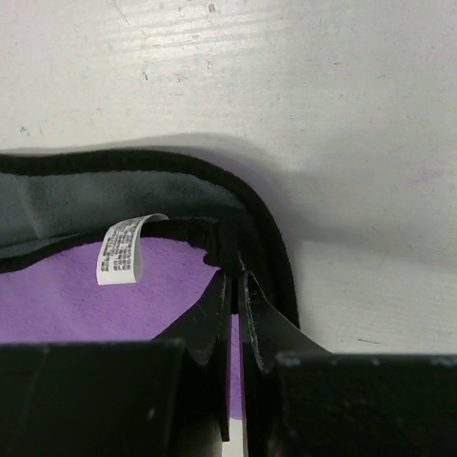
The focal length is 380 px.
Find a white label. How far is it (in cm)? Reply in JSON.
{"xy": [120, 261], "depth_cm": 14.9}
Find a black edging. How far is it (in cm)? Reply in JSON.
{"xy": [137, 159], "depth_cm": 17.4}
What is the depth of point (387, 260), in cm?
15.6
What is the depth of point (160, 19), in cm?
14.5
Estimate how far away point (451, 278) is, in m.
0.149
